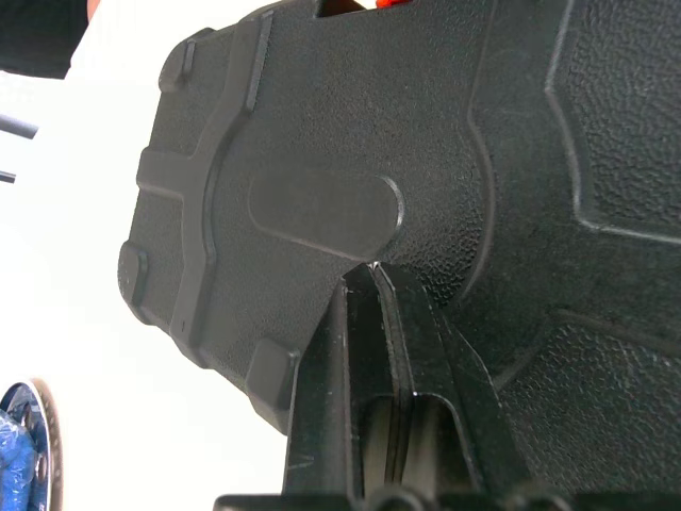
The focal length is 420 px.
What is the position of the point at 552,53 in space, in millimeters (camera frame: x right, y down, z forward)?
(43, -42, 85)

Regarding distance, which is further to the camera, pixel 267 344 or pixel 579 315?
pixel 267 344

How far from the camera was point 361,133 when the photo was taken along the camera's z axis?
0.383 ft

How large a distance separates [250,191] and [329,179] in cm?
3.7

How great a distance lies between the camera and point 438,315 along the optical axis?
8.1cm

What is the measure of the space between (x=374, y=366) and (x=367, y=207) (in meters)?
0.06

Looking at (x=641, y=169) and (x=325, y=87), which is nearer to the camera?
(x=641, y=169)

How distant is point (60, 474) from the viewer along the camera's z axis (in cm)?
28.1

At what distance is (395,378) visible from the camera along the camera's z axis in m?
0.06

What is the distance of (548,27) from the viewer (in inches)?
3.39

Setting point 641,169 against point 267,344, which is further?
point 267,344

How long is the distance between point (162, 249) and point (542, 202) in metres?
0.15

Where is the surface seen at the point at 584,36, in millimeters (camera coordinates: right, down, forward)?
(48, -44, 82)

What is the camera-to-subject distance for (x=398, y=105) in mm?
110

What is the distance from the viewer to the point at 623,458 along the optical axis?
75mm

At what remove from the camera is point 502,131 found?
90 mm

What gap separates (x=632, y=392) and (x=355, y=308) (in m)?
0.05
